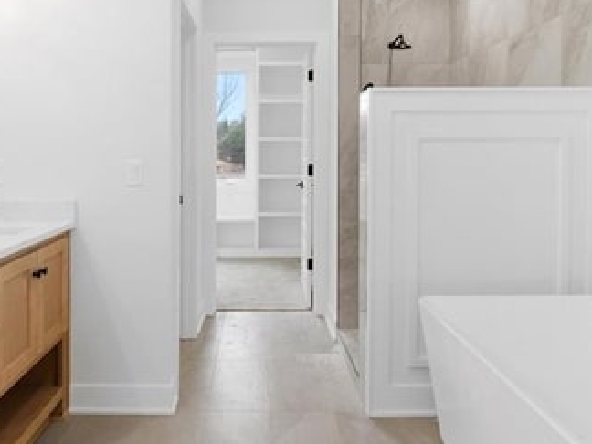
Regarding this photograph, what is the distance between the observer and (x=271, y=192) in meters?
6.54

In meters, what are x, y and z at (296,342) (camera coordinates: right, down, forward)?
(-0.01, 0.76, 3.79)

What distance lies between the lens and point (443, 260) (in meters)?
2.78

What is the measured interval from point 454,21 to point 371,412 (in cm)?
325

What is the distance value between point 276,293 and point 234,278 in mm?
663

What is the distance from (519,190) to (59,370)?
2.26 metres

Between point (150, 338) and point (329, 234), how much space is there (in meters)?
1.86

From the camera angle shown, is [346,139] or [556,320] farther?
[346,139]

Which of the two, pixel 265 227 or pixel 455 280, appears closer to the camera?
pixel 455 280

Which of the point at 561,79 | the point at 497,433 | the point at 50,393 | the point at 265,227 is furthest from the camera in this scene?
the point at 265,227

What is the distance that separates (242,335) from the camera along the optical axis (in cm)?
390

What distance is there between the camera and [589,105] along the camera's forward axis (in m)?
2.72

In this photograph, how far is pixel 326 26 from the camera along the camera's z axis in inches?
160

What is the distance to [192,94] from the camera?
3707mm

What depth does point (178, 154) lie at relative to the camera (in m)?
2.94

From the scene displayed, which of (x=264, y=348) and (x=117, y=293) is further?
(x=264, y=348)

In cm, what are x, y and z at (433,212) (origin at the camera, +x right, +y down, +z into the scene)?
(62, -5, 274)

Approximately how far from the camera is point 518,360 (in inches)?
95.0

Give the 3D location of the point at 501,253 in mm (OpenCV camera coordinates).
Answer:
(928, 128, 2800)

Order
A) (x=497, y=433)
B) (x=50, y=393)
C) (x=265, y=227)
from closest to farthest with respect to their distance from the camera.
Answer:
1. (x=497, y=433)
2. (x=50, y=393)
3. (x=265, y=227)

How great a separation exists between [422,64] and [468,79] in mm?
432

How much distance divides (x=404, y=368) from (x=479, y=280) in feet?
1.76

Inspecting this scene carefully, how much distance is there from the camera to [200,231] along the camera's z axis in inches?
154
